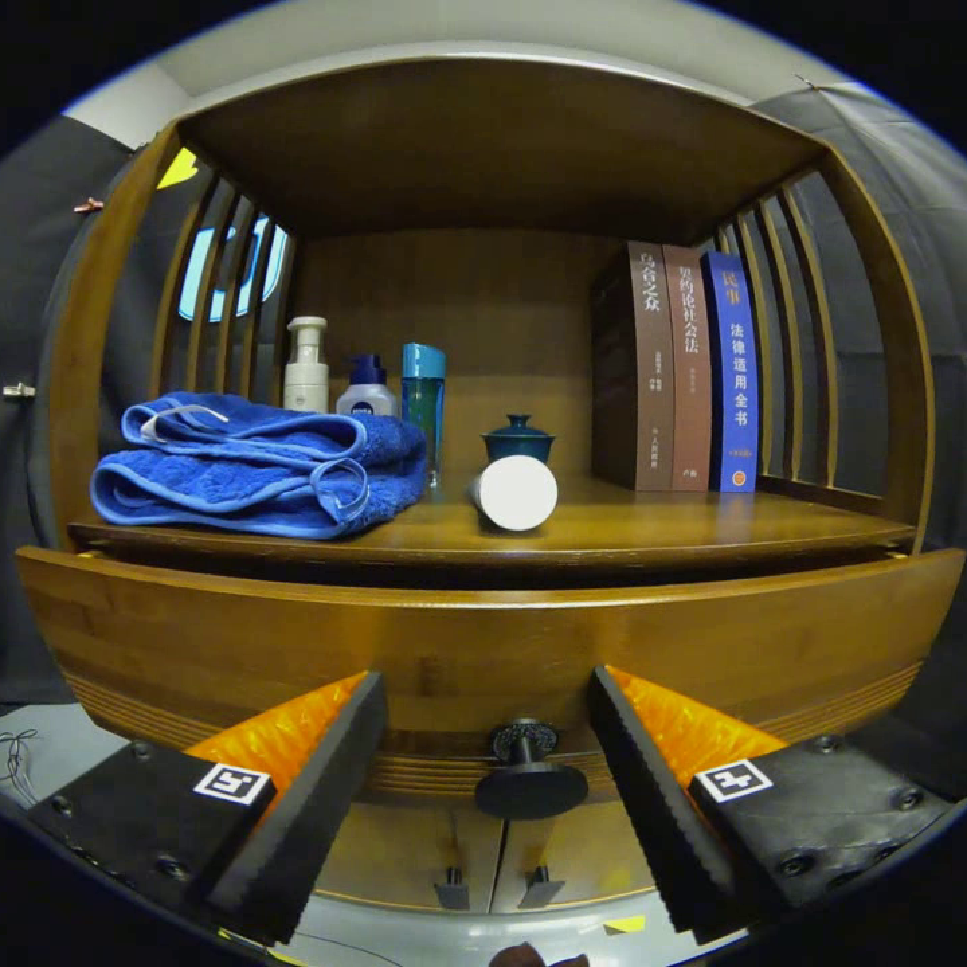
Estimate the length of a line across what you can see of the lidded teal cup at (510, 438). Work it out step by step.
True size ≈ 6.7 cm
Opposite edges: (482, 438), (554, 438)
Size in pixels = 554 - 482 = 72 px
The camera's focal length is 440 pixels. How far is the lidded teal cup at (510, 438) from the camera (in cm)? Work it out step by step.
Depth = focal length × true size / size in pixels = 440 × 6.7 / 72 = 40.9 cm
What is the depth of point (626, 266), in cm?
34.8
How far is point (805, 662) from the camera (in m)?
0.14
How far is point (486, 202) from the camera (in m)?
0.40
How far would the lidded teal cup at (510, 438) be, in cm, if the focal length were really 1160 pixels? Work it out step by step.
Depth = focal length × true size / size in pixels = 1160 × 6.7 / 72 = 107.9 cm
